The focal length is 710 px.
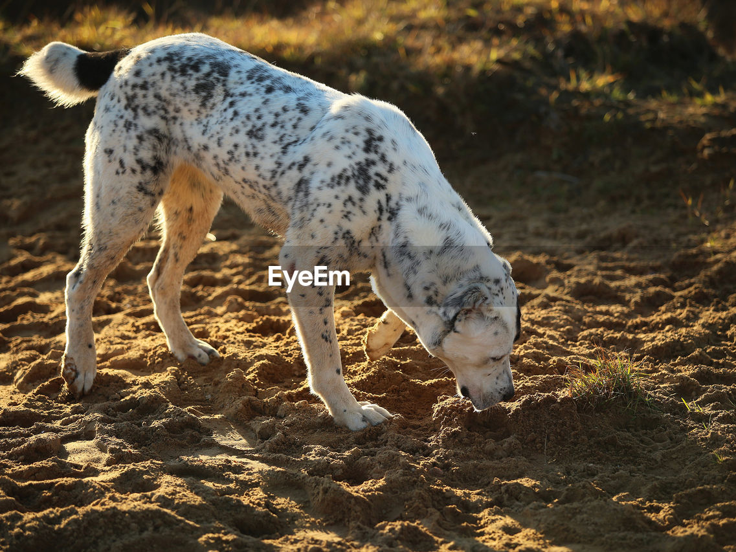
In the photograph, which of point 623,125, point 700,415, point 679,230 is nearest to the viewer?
point 700,415

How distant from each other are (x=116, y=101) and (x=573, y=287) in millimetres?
3752

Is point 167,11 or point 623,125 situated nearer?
point 623,125

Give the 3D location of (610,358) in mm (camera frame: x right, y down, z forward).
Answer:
(1525, 522, 4451)

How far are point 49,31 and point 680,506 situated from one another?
9310 mm

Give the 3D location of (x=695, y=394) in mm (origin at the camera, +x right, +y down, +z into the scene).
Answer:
(1967, 712, 4241)

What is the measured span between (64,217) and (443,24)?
17.5 ft

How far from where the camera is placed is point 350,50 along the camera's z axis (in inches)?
350

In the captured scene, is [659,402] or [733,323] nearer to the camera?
[659,402]

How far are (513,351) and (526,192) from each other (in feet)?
10.9

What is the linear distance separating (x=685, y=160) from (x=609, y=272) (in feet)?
7.42

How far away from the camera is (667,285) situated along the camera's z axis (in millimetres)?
5839

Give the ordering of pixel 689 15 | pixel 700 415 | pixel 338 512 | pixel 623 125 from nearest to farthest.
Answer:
pixel 338 512
pixel 700 415
pixel 623 125
pixel 689 15

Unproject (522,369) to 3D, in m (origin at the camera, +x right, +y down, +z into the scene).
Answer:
(1.01, 0.61, 4.64)

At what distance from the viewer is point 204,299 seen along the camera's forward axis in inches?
240

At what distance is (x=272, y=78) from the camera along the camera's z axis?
446cm

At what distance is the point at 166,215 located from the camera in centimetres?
506

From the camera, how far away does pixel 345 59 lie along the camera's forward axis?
28.8 ft

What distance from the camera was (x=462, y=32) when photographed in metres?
9.23

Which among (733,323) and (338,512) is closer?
(338,512)

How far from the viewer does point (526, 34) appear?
913 cm

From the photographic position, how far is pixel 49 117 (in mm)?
8746

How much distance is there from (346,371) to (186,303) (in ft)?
6.32
